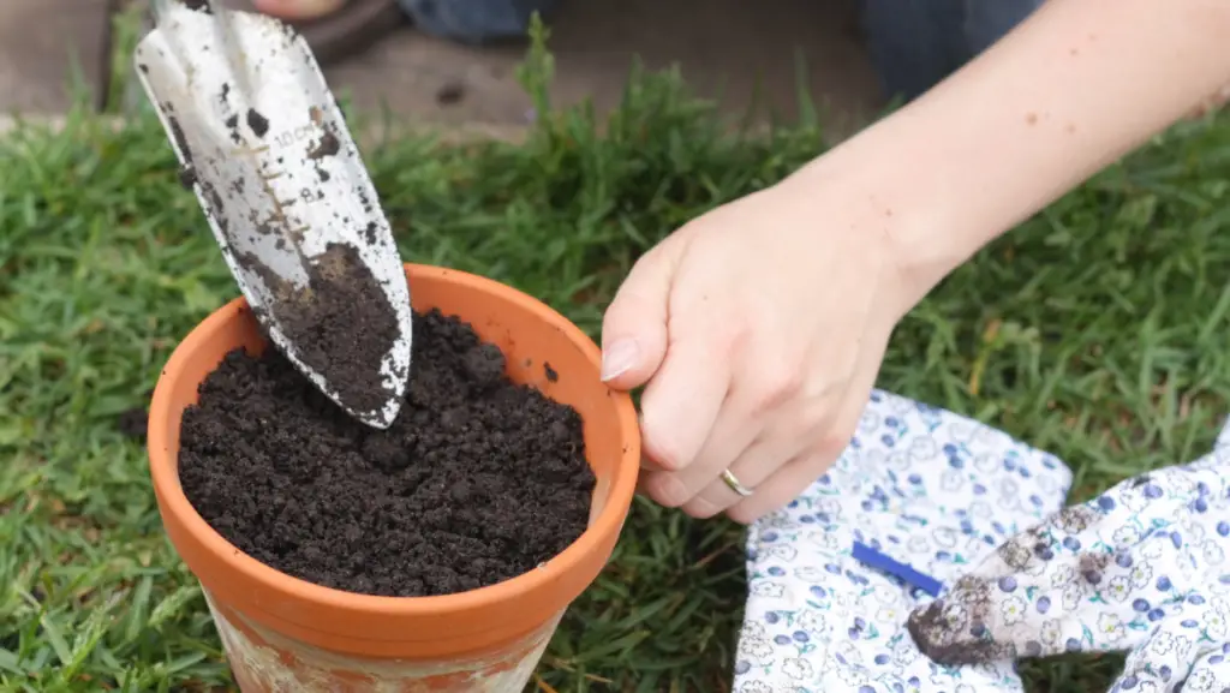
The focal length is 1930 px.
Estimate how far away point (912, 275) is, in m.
0.761
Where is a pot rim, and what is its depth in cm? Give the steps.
Position in the image: (378, 602)
Opposite edges: (154, 481), (633, 481)
Span in the image = 633 − 154 = 479 px
Actual span ≈ 16.0 cm
Distance = focal length × actual span / span in the image = 1930 × 16.0 / 479 = 64.5 cm
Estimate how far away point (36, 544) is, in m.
0.809
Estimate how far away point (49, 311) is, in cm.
90.6
